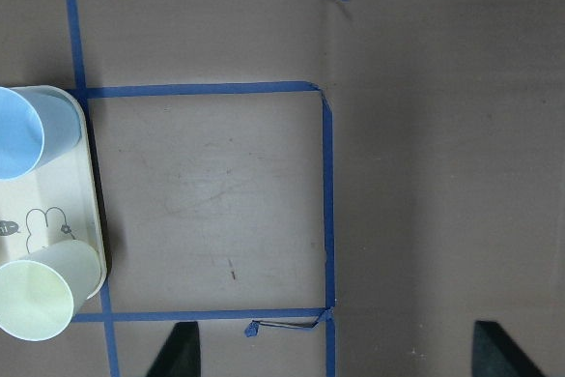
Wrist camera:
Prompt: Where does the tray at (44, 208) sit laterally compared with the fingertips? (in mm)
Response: Approximately 284 millimeters left.

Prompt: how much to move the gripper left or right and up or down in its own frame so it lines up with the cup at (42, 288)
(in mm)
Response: You'd move 280 millimeters left and 96 millimeters down.

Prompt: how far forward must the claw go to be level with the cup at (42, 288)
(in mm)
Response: Roughly 280 millimeters.

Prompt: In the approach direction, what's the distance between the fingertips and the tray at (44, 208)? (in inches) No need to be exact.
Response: The tray at (44, 208) is 12 inches ahead.

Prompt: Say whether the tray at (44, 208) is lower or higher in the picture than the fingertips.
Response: In the picture, the tray at (44, 208) appears higher than the fingertips.

